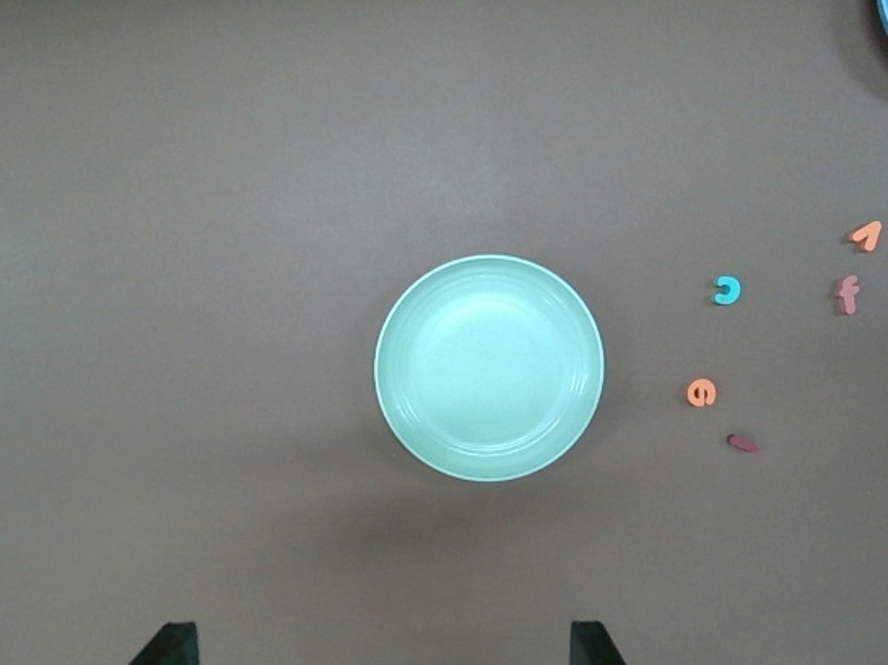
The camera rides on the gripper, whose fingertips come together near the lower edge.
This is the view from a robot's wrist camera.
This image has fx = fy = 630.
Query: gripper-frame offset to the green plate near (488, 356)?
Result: 0.065 metres to the right, then 0.063 metres up, then 0.405 metres forward.
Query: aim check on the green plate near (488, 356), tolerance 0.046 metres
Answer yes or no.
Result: No.
